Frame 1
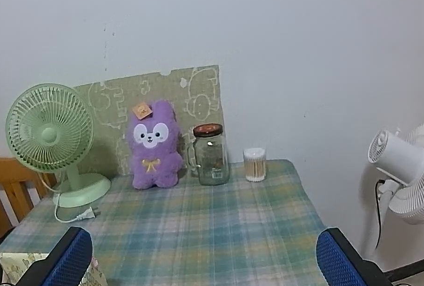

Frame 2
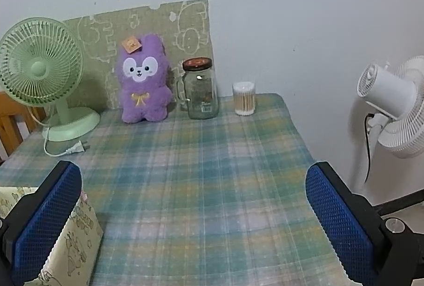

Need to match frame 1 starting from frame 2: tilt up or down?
up
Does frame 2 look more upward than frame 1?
no
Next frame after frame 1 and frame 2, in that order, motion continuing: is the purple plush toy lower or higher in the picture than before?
higher
